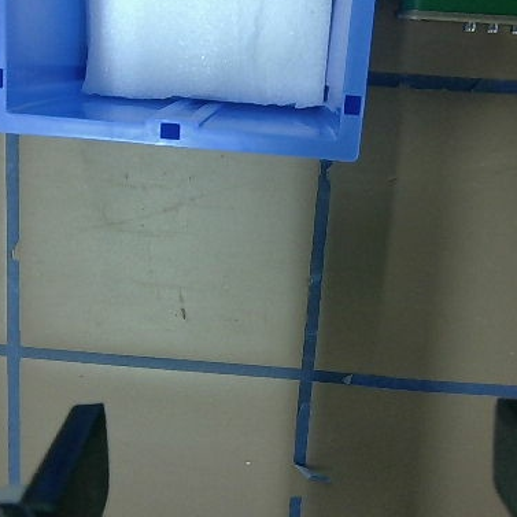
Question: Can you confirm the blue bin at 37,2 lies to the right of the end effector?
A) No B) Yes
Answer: A)

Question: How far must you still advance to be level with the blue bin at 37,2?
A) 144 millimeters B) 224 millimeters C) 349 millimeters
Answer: B)

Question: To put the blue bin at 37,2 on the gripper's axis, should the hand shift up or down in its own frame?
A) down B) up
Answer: B)

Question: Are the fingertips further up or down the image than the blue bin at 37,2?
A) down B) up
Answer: A)

